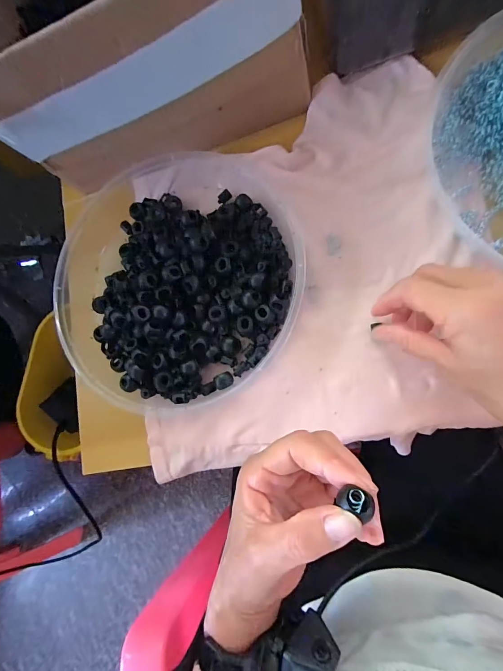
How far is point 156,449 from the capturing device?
306mm

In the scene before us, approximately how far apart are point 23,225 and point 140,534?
98.8cm

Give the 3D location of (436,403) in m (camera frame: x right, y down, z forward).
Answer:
(0.145, 0.053, 0.255)

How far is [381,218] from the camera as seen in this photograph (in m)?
0.29

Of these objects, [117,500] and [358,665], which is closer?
[358,665]

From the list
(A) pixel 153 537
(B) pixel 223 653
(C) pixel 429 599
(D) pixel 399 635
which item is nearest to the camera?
(B) pixel 223 653

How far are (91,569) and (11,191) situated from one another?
1100 mm

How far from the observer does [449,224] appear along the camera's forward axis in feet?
0.88

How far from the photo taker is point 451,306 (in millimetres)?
197

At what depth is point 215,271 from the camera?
29.5 cm

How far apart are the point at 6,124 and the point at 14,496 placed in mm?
987

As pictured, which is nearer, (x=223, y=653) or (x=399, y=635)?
(x=223, y=653)

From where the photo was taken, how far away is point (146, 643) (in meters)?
0.34

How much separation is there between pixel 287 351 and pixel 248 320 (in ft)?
0.15

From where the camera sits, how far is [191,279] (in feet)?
0.98

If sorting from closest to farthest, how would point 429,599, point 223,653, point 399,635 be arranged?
point 223,653 → point 399,635 → point 429,599

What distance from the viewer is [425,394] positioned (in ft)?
0.85

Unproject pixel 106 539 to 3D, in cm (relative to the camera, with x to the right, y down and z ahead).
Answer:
(-36.9, 51.9, 84.2)

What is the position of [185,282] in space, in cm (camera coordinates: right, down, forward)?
(-6.0, -4.8, 29.9)

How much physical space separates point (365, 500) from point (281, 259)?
0.652 ft

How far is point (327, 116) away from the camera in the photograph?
30.6 cm

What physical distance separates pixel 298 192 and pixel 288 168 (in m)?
0.03

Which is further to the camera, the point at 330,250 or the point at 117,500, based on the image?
the point at 117,500
